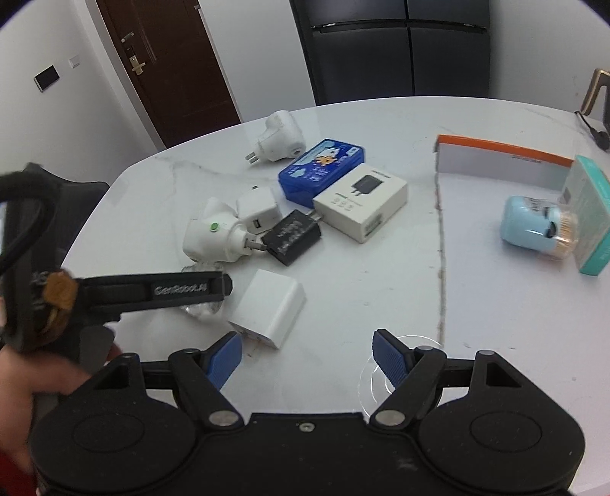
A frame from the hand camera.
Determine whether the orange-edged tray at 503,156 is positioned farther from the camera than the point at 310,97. no
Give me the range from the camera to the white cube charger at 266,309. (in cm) ~20.8 cm
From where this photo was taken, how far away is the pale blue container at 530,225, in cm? ~17.9 cm
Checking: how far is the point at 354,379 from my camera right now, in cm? ~18.5 cm
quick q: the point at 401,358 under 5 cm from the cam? no
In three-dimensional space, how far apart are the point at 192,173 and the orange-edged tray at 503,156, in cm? ~43.3 cm
